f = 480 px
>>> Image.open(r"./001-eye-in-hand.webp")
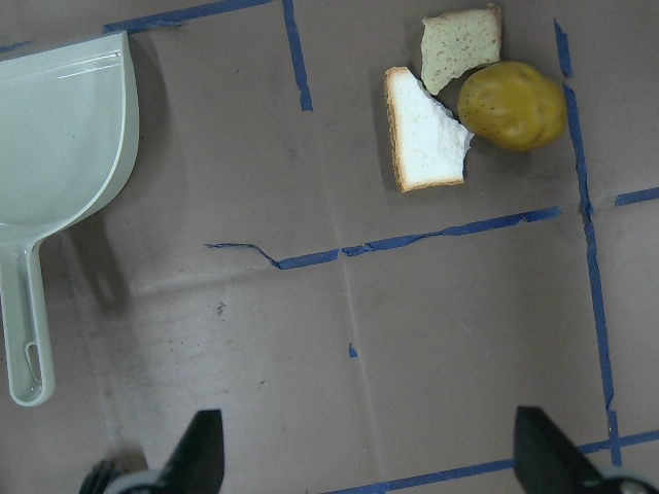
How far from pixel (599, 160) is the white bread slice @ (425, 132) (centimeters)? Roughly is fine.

17 cm

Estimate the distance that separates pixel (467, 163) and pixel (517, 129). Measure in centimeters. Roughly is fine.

6 cm

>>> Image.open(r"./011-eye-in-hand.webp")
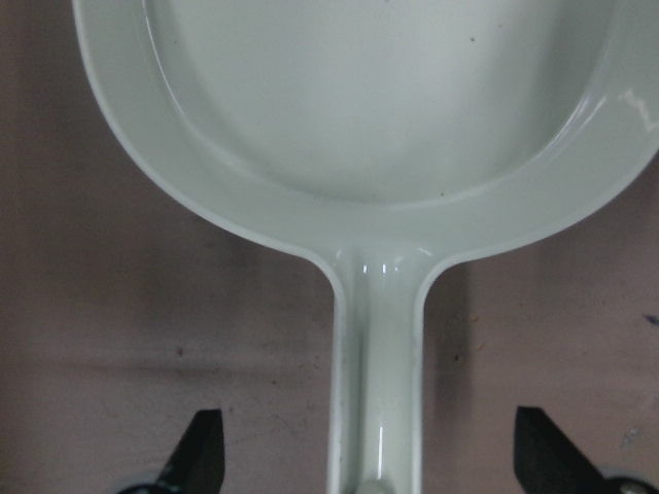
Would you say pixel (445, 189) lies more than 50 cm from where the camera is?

Nope

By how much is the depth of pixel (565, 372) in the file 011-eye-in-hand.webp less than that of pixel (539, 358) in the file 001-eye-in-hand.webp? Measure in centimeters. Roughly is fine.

23 cm

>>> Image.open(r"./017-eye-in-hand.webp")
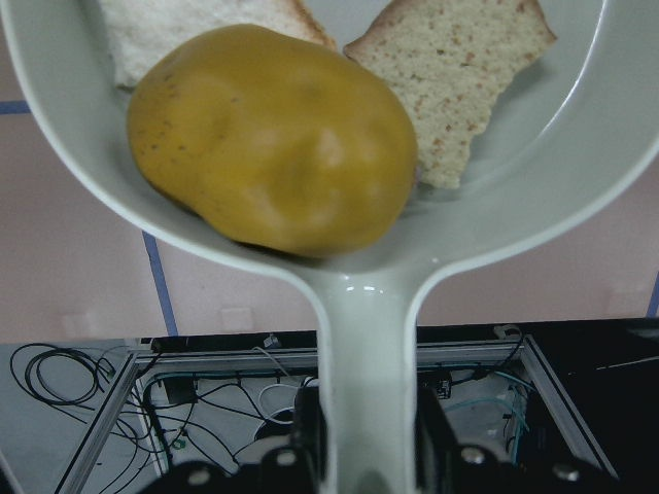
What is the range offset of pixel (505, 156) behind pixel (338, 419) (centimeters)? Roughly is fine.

6 cm

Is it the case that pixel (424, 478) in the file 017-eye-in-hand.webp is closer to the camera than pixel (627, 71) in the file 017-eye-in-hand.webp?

Yep

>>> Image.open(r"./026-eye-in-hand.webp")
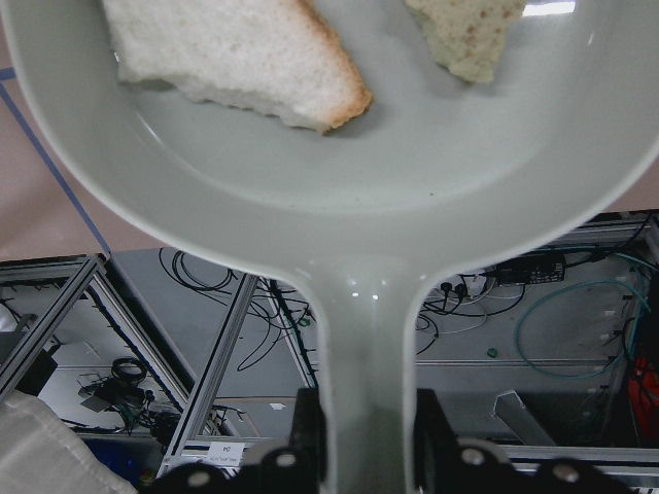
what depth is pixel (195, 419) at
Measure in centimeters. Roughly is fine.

109 cm

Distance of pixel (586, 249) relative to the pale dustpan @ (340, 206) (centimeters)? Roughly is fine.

133 cm

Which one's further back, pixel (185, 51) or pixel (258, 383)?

Pixel (258, 383)

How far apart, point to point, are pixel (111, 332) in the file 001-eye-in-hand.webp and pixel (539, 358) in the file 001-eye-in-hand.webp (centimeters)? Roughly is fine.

41 cm

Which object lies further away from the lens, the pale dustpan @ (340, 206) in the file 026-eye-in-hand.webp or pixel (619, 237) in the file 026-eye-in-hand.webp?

Pixel (619, 237) in the file 026-eye-in-hand.webp

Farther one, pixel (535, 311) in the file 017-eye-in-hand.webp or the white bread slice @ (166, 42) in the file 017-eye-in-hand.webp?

Pixel (535, 311) in the file 017-eye-in-hand.webp

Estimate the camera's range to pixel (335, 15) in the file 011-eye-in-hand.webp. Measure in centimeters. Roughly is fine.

21 cm

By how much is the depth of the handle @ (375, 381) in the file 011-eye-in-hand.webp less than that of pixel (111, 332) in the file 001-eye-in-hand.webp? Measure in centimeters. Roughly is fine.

30 cm

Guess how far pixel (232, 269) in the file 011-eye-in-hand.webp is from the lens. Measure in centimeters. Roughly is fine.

23 cm

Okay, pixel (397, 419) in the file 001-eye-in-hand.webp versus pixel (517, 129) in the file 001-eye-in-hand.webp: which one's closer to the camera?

Pixel (517, 129) in the file 001-eye-in-hand.webp

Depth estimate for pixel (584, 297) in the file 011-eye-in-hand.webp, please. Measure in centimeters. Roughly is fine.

23 cm

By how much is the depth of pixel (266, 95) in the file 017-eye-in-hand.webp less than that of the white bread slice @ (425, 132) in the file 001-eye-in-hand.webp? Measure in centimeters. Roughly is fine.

28 cm

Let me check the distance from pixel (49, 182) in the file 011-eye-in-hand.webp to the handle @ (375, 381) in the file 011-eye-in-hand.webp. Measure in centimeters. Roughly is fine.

17 cm

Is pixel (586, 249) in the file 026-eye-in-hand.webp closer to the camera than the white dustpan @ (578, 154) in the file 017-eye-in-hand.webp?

Nope

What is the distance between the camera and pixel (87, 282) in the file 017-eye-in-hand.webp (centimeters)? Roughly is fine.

46 cm

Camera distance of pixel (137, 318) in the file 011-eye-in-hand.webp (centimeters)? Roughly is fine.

23 cm

